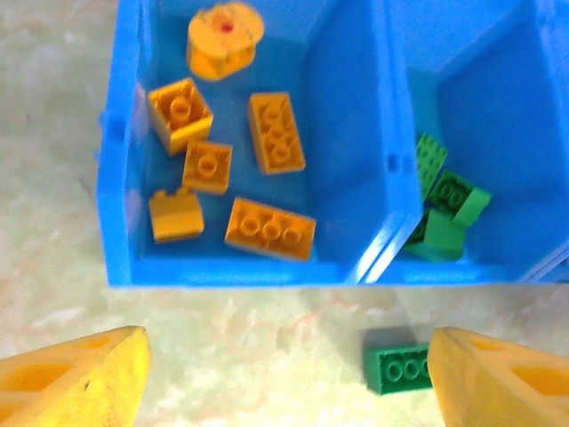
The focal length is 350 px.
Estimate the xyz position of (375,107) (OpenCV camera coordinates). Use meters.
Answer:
(0.054, -0.062, 0.205)

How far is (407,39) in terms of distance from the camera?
0.320m

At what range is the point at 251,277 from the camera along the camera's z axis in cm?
21.6

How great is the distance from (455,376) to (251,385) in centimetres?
20.4

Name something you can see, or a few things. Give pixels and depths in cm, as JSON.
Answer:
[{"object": "loose green lego", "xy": [397, 368], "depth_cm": 26.9}]

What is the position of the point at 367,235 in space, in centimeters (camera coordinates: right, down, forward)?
(4.9, 1.3, 20.6)

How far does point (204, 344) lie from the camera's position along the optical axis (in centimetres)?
24.9

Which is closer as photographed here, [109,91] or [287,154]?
[109,91]

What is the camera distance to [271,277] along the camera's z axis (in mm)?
220

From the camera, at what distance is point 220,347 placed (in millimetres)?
251

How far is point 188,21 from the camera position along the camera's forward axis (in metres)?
0.294

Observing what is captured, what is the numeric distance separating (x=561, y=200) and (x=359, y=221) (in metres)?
0.157

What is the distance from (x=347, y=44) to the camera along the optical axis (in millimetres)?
244

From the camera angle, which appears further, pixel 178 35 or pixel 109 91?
pixel 178 35

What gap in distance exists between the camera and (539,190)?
26.3 centimetres

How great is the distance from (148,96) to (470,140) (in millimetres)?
283

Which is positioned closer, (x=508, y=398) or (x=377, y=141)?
(x=508, y=398)

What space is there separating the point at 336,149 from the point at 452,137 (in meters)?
0.164
